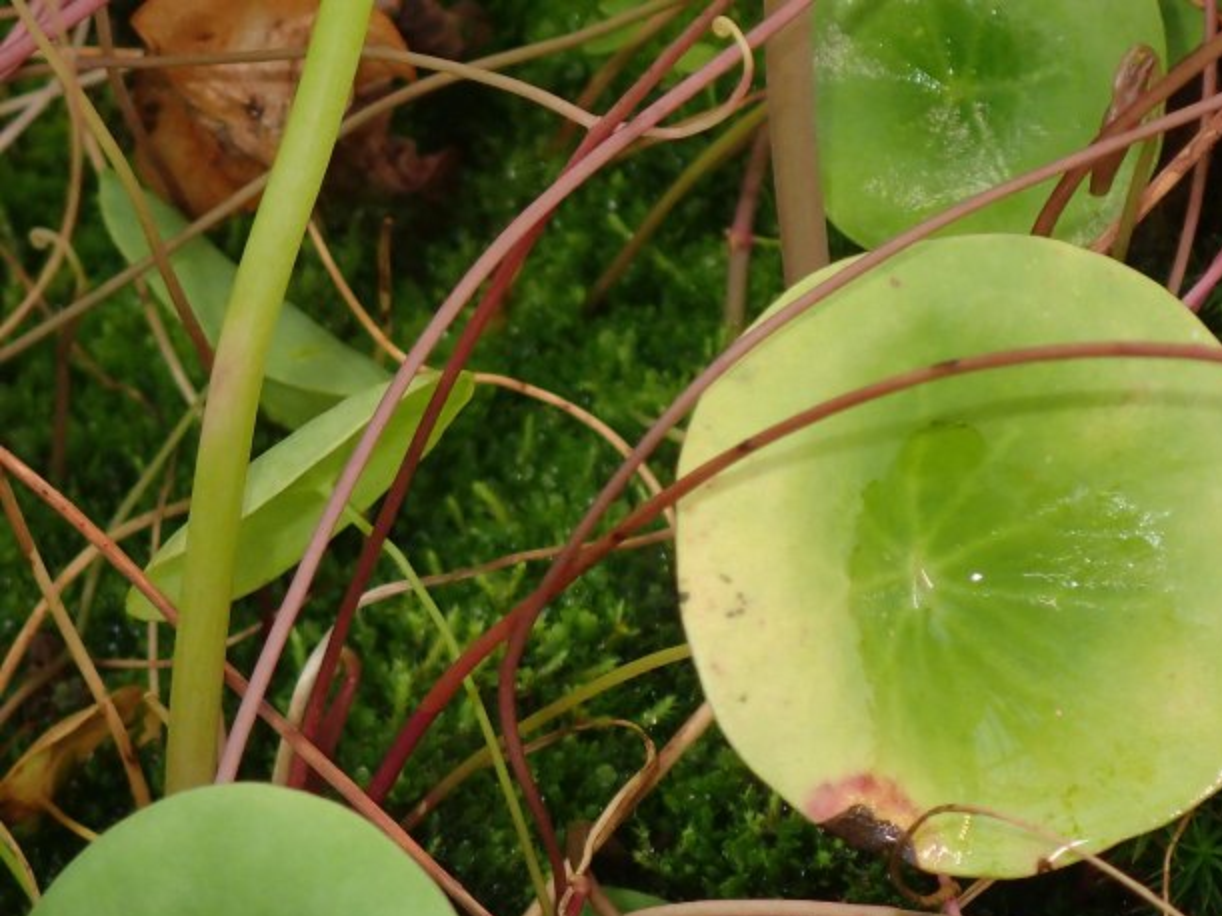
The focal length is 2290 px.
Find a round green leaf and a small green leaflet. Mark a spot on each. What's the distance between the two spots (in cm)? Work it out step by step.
Round green leaf: at (991, 561), depth ≈ 22.3 cm
Small green leaflet: at (307, 489), depth ≈ 23.2 cm
Offset across the image ≈ 6.9 cm
Depth offset = 23.2 − 22.3 = 0.9 cm
Total distance = √(offset across the image² + depth offset²) = √(6.9² + 0.9²) = 7.0 cm
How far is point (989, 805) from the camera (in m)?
0.21
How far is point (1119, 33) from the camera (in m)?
0.26
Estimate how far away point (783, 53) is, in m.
0.24
